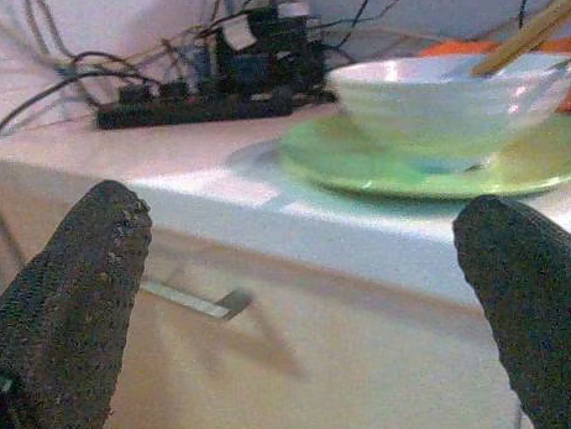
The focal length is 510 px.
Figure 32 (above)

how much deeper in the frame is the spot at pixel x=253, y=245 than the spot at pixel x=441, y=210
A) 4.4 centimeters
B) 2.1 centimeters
A
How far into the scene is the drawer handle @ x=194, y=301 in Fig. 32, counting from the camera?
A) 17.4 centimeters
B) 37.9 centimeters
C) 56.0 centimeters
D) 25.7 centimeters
B
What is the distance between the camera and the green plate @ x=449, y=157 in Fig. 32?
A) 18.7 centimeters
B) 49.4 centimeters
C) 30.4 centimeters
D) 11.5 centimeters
C
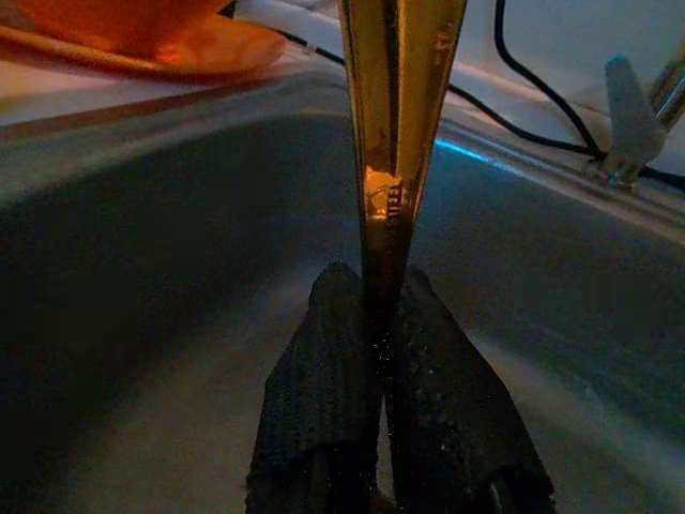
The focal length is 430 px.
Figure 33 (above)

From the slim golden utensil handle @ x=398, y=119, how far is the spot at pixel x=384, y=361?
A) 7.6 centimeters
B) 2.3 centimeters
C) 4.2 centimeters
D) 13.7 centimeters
C
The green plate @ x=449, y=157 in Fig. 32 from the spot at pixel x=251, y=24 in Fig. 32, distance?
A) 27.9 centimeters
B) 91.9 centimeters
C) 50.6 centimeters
C
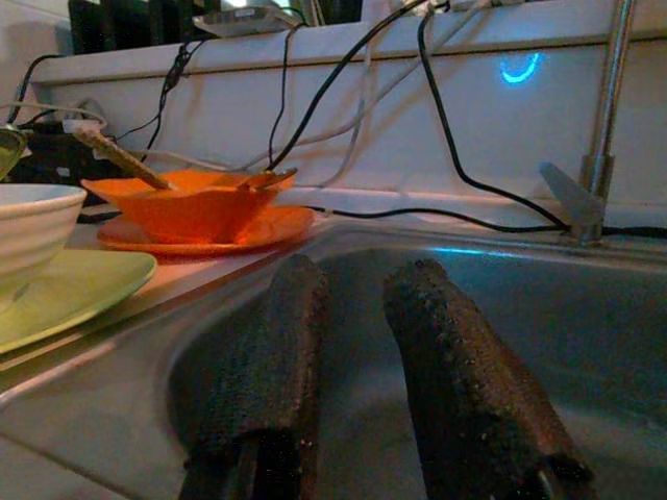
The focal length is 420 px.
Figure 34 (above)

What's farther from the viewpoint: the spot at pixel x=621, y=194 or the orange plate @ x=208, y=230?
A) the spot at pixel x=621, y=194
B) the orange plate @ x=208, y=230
A
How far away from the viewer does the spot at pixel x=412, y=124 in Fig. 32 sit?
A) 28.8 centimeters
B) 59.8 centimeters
A
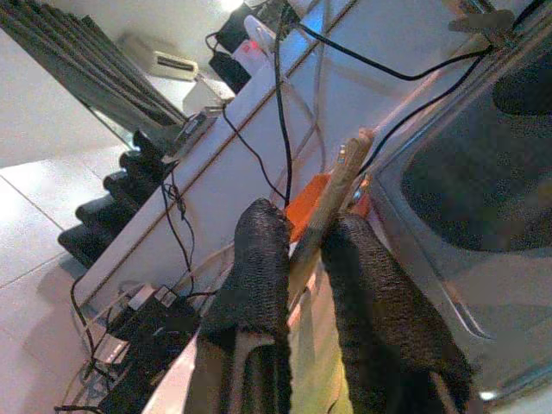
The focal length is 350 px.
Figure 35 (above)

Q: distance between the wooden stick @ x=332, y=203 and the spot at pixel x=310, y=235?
1.1 centimeters
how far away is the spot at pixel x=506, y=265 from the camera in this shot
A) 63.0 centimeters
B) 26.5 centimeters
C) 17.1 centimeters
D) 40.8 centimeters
C
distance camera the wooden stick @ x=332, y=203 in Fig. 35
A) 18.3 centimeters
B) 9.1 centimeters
B
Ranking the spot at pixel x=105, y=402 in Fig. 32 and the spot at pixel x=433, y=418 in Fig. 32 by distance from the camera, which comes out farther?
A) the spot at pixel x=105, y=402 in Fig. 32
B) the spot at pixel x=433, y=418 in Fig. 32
B
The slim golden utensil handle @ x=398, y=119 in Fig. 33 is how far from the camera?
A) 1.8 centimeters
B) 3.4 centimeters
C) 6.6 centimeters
C
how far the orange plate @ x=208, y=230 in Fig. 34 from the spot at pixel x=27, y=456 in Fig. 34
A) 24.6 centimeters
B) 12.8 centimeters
A
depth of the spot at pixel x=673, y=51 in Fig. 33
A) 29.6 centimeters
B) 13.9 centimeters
A
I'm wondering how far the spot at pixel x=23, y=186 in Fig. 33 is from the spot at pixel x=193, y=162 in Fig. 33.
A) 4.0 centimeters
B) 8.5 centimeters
B
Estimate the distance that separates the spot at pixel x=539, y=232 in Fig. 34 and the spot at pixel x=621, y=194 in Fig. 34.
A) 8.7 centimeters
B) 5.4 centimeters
A
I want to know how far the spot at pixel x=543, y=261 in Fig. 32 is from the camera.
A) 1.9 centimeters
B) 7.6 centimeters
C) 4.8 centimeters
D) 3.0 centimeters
B
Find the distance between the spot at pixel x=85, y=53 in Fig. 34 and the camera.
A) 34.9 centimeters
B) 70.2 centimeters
B
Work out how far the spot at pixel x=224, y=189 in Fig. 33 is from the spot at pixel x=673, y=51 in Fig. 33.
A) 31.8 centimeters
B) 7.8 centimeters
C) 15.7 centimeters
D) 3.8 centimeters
A
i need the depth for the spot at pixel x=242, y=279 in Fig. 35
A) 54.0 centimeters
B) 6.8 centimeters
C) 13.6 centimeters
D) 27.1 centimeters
B
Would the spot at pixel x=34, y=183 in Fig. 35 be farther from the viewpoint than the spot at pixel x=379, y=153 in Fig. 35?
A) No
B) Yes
B
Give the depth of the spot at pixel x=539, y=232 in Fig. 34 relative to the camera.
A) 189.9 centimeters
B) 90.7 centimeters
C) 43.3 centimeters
C
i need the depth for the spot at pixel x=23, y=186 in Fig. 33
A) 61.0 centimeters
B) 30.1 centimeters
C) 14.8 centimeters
C
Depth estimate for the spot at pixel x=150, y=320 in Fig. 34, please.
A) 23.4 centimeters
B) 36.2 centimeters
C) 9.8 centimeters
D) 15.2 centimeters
A
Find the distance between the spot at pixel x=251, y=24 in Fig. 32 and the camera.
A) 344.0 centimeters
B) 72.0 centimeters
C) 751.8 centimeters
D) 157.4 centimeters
B
